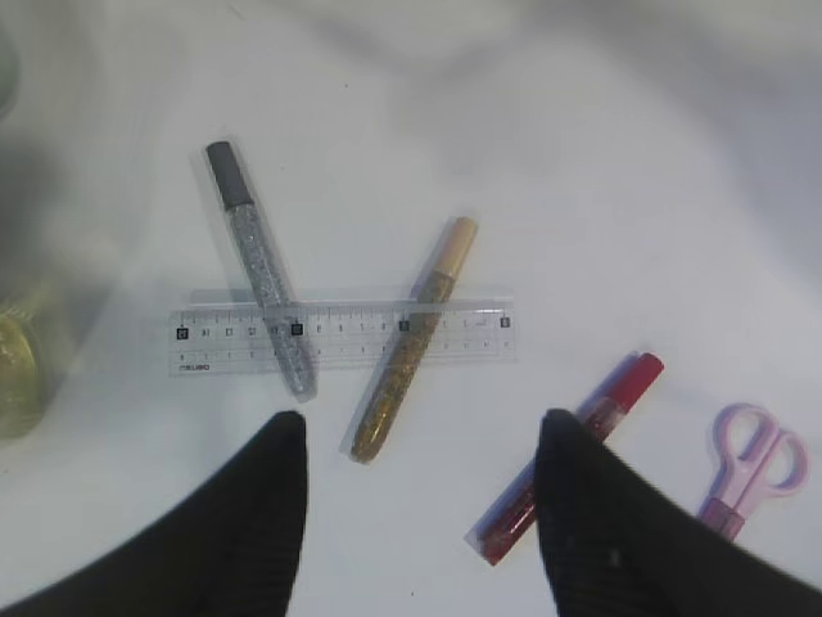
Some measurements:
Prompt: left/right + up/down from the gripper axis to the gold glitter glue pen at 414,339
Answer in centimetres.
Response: left 0.3 centimetres and down 5.9 centimetres

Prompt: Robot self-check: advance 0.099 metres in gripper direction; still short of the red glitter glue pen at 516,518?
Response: yes

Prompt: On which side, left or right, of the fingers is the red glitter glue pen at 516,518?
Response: right

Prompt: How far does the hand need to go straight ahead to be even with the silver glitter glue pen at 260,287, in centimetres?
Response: 17.8 centimetres

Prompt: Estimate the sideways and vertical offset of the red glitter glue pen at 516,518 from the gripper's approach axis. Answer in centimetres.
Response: right 4.6 centimetres and down 13.6 centimetres

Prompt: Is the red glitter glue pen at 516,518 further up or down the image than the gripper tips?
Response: down

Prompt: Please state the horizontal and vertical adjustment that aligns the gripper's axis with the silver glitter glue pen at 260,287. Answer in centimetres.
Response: left 7.6 centimetres and down 3.5 centimetres

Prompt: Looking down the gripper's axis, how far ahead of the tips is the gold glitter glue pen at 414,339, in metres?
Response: 0.172 metres

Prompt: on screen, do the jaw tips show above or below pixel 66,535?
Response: above

